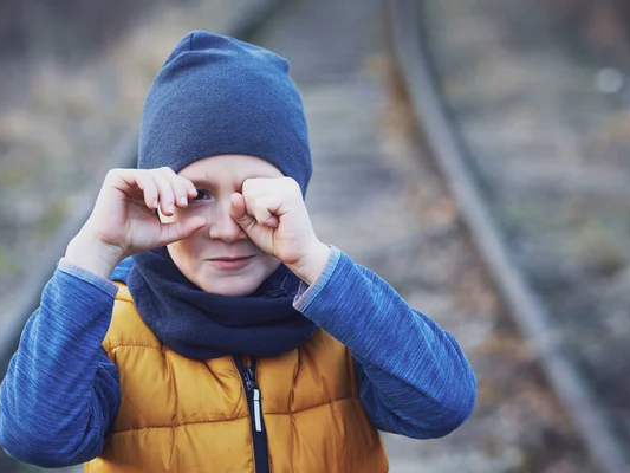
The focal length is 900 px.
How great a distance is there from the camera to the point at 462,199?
6.07m

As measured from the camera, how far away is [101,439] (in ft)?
6.01

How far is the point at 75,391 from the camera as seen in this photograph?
1.68 m

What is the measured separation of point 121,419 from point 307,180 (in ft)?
2.35

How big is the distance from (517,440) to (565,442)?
23 centimetres

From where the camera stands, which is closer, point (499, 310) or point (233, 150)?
point (233, 150)

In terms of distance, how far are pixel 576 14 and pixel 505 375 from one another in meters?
7.54

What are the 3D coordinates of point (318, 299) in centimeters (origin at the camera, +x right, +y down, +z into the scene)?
(1, 12, 176)

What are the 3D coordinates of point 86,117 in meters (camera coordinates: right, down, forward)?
(-2.08, -1.08, 8.20)

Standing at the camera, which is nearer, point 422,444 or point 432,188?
point 422,444

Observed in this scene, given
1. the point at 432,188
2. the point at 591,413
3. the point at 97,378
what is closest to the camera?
the point at 97,378

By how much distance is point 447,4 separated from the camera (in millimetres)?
12412

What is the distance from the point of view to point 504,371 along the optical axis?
462 cm

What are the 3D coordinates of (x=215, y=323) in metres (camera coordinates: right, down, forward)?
(-0.21, 0.18, 1.91)

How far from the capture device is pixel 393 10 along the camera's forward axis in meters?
10.3

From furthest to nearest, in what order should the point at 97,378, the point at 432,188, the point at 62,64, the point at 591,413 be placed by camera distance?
the point at 62,64 > the point at 432,188 > the point at 591,413 > the point at 97,378

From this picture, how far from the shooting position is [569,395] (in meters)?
4.07

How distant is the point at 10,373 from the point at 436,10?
11040 millimetres

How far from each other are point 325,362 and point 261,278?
0.24m

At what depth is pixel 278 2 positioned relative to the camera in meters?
10.8

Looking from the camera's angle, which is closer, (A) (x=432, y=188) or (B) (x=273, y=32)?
(A) (x=432, y=188)

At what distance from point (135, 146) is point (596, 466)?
3.93m

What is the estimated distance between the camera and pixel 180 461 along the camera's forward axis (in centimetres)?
188
